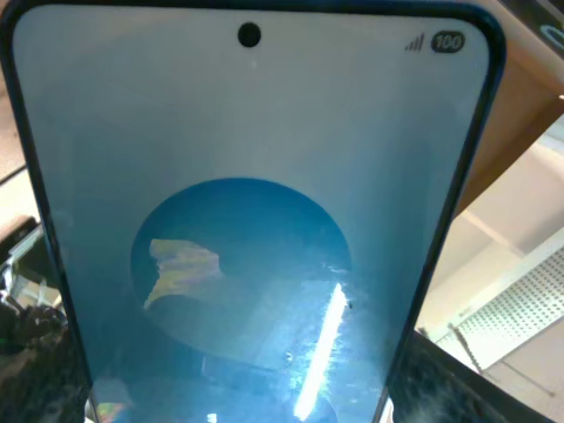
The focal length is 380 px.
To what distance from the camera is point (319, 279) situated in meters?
0.078

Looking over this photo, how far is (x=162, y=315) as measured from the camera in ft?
0.262

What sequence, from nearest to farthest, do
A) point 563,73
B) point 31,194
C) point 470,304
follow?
point 31,194, point 563,73, point 470,304

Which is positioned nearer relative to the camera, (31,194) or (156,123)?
(156,123)

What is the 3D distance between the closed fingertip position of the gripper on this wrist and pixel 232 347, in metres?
0.010

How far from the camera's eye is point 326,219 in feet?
0.236

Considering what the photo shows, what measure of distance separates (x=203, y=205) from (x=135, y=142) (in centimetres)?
1.6

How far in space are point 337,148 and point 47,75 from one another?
1.92 inches

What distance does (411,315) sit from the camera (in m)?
0.084

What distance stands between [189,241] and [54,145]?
29 mm

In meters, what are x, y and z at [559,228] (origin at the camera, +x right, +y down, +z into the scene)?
(1.838, 0.113, 2.706)

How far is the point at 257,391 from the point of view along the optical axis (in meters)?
0.092

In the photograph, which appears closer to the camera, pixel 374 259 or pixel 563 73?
pixel 374 259

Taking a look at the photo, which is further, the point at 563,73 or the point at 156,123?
the point at 563,73

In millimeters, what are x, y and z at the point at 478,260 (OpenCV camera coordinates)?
(1393, 348, 2852)

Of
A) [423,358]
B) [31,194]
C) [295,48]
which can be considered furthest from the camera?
[31,194]

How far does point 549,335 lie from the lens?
256.8cm

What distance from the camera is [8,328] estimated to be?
0.483 metres

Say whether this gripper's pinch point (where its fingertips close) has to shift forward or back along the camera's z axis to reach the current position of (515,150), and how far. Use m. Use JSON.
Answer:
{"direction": "forward", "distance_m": 0.825}

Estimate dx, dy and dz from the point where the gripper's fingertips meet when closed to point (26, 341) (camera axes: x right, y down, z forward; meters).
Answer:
(-0.335, 0.142, 0.387)

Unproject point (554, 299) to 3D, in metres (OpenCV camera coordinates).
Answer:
(1.705, 0.552, 2.560)

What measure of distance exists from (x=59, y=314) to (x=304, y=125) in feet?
1.897

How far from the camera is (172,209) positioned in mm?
69

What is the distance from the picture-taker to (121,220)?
0.069 m

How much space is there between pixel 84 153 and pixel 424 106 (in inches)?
2.27

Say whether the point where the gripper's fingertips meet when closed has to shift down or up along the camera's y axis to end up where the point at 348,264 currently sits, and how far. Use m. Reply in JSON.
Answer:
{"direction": "up", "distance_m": 0.023}

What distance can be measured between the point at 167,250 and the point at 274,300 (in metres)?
0.024
